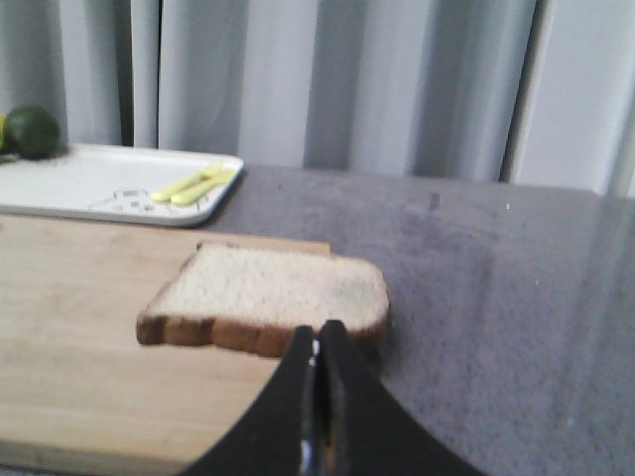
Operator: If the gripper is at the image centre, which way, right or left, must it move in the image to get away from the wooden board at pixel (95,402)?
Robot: Right.
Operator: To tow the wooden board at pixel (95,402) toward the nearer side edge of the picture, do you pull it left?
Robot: Yes.
